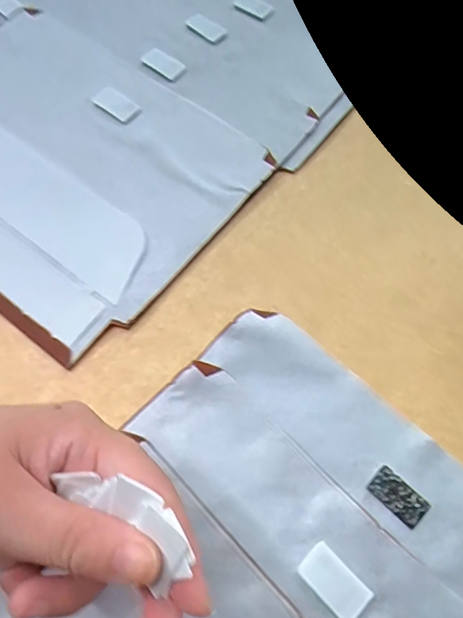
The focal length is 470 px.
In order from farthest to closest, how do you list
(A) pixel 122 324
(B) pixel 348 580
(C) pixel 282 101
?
1. (C) pixel 282 101
2. (A) pixel 122 324
3. (B) pixel 348 580

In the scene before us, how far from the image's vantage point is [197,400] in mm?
260

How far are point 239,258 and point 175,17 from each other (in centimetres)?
24.1

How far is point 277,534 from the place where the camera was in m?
0.235

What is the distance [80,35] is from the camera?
0.391 m

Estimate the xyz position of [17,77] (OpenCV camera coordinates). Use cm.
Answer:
(-16.3, -17.7, 35.8)

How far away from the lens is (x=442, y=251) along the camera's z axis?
0.303m

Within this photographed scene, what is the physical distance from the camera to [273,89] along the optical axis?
1.201 ft

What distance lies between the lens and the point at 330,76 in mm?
369

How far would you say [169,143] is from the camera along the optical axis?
13.42 inches

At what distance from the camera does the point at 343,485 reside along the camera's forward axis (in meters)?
0.244

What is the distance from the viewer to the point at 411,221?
1.032 feet

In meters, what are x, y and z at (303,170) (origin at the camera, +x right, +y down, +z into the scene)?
(0.052, -0.099, 0.336)

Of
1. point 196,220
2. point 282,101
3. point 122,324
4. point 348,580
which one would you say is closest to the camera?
point 348,580

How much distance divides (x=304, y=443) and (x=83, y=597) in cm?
12.8

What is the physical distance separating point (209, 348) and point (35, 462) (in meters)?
0.123

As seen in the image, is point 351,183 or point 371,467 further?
point 351,183

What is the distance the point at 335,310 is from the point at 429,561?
13.8 cm

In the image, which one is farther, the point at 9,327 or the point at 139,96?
the point at 139,96

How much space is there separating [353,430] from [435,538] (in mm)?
63

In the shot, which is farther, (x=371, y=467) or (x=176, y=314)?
(x=176, y=314)

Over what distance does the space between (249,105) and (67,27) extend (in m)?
0.176

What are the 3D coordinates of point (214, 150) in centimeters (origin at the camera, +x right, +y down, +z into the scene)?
(-1.3, -11.4, 33.9)
